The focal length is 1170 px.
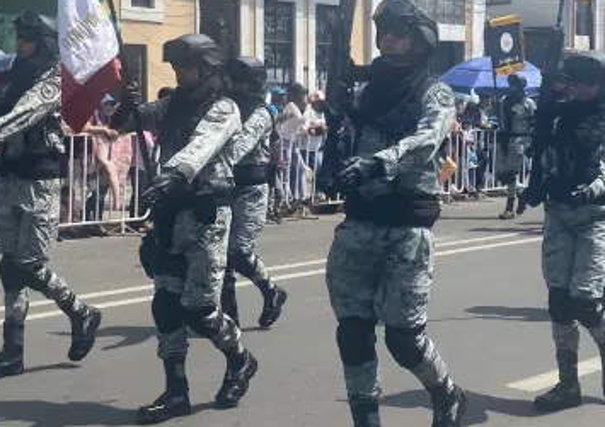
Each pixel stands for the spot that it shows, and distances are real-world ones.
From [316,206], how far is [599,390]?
9725 mm

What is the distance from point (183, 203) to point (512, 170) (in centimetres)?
267

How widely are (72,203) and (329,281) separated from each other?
8.30m

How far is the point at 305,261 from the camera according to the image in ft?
37.4

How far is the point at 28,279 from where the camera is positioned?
6.42 metres

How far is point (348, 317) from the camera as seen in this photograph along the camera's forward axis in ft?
16.0

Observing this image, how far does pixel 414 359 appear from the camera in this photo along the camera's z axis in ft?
16.1

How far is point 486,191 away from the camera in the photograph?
62.6ft

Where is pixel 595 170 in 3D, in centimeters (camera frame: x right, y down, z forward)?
(152, -22, 609)

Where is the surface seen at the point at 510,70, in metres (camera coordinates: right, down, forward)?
(2.97, -2.05, 16.77)

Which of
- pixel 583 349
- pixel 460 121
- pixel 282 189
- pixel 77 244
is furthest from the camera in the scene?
pixel 460 121

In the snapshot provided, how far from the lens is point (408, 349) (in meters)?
4.86

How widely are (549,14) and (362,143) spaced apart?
3093 cm

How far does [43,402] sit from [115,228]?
7499 mm

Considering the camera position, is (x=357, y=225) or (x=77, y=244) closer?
(x=357, y=225)

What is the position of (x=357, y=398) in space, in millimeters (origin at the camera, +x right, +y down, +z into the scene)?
(224, 766, 4860)

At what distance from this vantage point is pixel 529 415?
5917mm

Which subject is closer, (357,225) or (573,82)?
(357,225)

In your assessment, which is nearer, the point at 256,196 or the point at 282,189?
the point at 256,196

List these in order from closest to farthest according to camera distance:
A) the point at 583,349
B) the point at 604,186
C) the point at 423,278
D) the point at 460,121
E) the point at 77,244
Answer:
the point at 423,278 → the point at 604,186 → the point at 583,349 → the point at 77,244 → the point at 460,121

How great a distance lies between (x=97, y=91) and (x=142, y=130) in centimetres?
40

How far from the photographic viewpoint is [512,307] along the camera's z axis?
355 inches

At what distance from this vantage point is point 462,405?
516 centimetres
